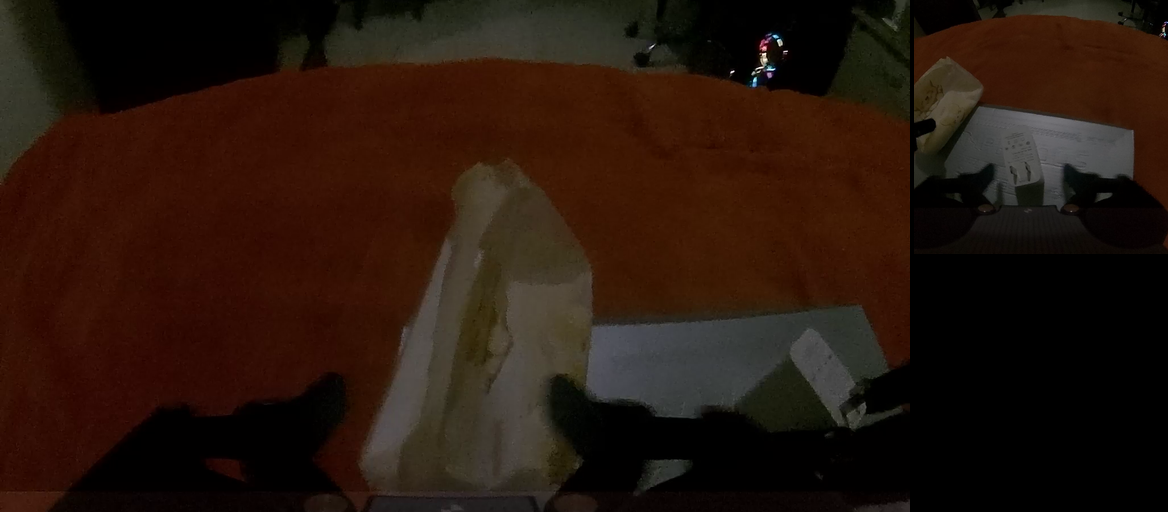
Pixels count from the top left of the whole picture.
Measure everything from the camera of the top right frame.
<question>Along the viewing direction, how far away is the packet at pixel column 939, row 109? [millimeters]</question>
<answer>Roughly 185mm</answer>
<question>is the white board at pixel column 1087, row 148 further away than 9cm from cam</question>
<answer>Yes</answer>
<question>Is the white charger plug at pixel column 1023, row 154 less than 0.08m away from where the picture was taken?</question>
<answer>No</answer>
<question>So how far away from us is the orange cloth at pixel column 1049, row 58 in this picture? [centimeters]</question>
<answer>Roughly 28.5cm</answer>
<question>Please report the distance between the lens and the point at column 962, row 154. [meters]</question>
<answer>Roughly 0.193m</answer>
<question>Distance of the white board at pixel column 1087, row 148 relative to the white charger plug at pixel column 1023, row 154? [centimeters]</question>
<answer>Roughly 9.4cm</answer>
